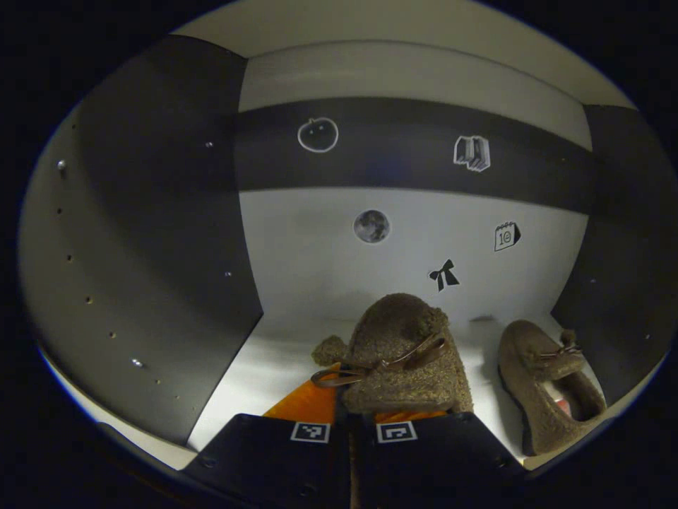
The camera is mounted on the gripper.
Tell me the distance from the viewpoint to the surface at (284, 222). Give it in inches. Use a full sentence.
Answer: The range from the camera to the surface at (284, 222) is 9.8 in.
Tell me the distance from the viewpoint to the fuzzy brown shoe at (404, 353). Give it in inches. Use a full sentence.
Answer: The range from the camera to the fuzzy brown shoe at (404, 353) is 4.5 in.
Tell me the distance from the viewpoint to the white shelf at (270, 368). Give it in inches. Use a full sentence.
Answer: The range from the camera to the white shelf at (270, 368) is 8.6 in.
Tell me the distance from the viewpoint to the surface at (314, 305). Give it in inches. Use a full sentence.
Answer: The range from the camera to the surface at (314, 305) is 11.6 in.
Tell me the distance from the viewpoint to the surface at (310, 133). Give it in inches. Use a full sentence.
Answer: The range from the camera to the surface at (310, 133) is 8.0 in.
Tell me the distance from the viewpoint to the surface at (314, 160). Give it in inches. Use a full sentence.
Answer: The range from the camera to the surface at (314, 160) is 8.4 in.
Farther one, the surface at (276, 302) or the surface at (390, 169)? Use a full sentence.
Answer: As for the surface at (276, 302) and the surface at (390, 169), the farther away is the surface at (276, 302).
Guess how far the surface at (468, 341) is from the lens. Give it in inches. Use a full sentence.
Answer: The depth of the surface at (468, 341) is 9.5 in.
